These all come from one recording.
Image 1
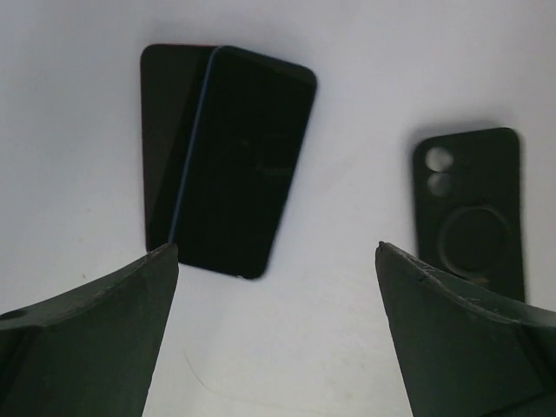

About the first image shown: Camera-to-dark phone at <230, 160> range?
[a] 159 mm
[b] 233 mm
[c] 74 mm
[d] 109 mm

[b] 233 mm

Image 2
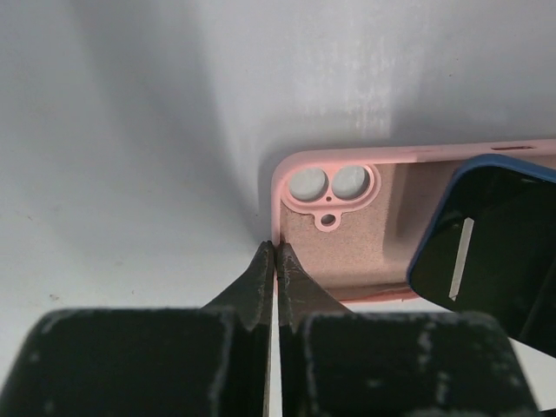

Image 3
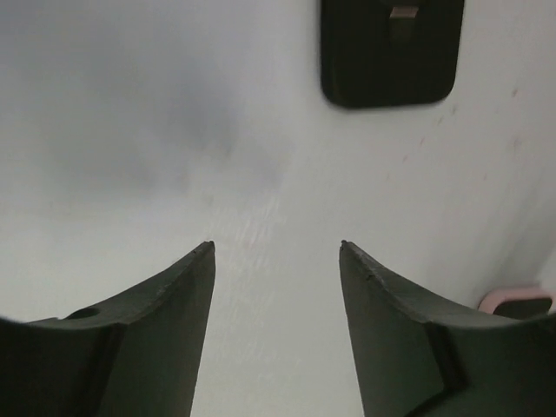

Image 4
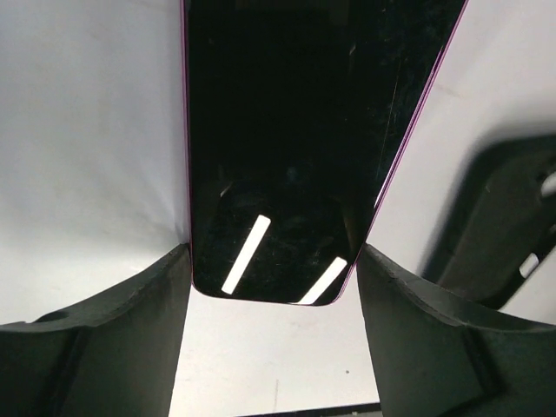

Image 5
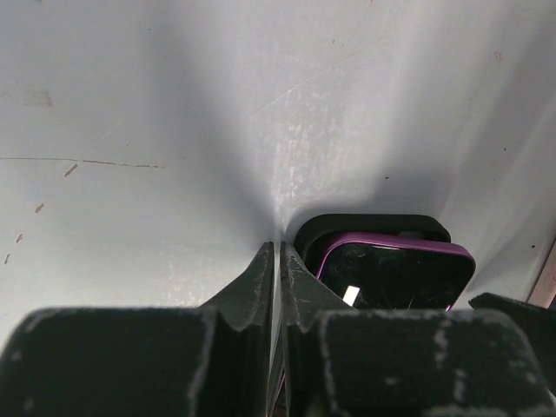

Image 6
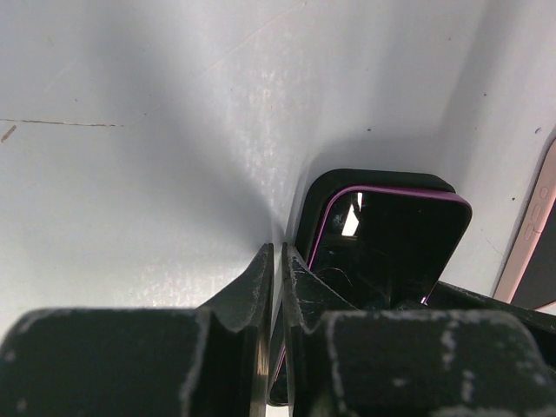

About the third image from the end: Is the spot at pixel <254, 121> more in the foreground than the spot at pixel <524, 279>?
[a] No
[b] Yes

[b] Yes

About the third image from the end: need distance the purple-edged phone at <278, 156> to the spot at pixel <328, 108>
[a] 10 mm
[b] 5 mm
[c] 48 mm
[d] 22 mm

[d] 22 mm

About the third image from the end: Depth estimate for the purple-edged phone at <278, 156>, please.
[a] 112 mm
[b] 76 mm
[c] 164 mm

[a] 112 mm

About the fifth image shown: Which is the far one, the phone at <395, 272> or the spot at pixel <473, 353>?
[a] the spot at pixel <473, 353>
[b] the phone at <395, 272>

[b] the phone at <395, 272>

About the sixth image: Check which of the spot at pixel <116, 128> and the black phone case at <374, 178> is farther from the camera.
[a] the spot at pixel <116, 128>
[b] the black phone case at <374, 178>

[b] the black phone case at <374, 178>

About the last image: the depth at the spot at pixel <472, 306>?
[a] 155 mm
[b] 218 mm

[a] 155 mm

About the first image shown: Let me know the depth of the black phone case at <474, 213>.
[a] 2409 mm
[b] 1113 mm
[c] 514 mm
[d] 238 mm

[d] 238 mm

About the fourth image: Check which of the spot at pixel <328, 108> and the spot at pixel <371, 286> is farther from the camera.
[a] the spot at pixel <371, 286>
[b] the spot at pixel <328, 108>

[a] the spot at pixel <371, 286>

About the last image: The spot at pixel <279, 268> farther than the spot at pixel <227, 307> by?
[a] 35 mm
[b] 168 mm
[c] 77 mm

[c] 77 mm

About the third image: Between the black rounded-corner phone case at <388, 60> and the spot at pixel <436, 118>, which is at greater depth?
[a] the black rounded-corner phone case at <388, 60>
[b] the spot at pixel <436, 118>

[b] the spot at pixel <436, 118>

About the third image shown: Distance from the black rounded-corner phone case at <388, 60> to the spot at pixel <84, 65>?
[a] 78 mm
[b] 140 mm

[b] 140 mm

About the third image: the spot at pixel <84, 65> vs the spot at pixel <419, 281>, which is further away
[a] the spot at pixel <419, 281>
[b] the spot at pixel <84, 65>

[a] the spot at pixel <419, 281>

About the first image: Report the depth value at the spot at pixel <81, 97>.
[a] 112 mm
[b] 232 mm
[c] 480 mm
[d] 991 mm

[b] 232 mm

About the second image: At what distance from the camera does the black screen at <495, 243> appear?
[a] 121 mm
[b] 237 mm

[a] 121 mm

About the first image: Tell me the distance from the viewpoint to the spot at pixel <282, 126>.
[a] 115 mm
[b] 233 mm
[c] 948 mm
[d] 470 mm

[b] 233 mm

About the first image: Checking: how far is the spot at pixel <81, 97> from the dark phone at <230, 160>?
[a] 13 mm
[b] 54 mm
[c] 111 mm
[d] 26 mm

[c] 111 mm

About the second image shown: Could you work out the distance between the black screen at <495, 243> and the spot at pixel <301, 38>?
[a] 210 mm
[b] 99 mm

[b] 99 mm

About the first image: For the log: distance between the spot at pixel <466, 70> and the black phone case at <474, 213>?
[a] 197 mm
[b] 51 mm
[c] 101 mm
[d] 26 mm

[c] 101 mm

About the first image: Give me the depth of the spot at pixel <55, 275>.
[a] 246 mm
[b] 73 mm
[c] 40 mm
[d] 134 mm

[a] 246 mm

